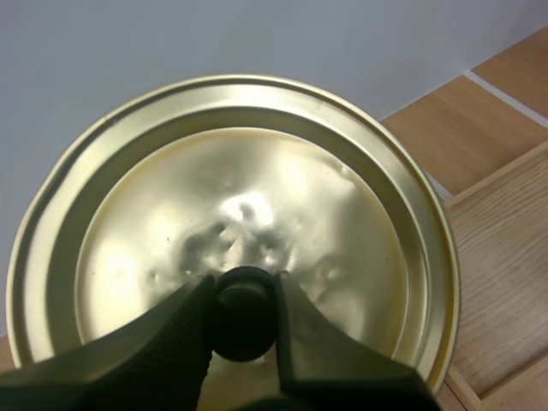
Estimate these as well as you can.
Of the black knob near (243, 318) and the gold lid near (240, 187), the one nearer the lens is the black knob.
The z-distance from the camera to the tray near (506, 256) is 32.7 centimetres.
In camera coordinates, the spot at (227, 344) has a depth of 11.2 centimetres.
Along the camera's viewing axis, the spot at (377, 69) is 37.8 centimetres out.
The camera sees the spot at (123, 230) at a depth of 14.2 centimetres.
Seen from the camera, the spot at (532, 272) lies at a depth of 31.5 centimetres.
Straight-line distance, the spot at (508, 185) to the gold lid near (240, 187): 34.6 centimetres.
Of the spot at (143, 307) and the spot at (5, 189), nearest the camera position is the spot at (143, 307).
